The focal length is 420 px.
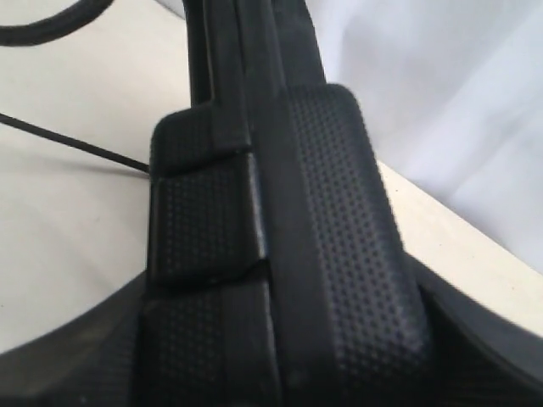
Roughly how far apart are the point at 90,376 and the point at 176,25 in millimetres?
515

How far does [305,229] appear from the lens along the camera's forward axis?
0.085m

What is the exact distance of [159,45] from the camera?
1.539 ft

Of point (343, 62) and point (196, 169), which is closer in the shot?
point (196, 169)

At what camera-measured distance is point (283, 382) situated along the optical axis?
0.244ft

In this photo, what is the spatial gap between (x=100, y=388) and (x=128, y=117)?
0.336 m

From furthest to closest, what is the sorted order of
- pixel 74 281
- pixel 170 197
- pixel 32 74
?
pixel 32 74 → pixel 74 281 → pixel 170 197

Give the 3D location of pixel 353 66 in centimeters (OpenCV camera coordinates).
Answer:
(8.7, -12.7, 44.1)

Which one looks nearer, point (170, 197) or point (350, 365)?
point (350, 365)

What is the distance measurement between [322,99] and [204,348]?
59 millimetres

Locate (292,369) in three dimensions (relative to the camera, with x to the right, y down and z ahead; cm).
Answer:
(0.4, 3.2, 7.5)

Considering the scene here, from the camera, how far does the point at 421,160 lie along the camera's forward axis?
453 mm

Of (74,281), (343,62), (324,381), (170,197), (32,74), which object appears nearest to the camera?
(324,381)

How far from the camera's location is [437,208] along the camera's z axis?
0.450 metres

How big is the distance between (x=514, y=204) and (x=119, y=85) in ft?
1.309

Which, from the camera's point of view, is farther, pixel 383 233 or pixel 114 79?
pixel 114 79

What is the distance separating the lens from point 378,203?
87mm

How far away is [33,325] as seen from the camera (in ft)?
0.743

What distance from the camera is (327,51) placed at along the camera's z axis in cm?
45.0

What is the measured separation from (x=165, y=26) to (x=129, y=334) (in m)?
0.489

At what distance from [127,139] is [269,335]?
0.305 m

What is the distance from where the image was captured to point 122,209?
297mm

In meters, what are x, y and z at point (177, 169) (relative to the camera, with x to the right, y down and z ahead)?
(-0.022, -0.004, 0.097)
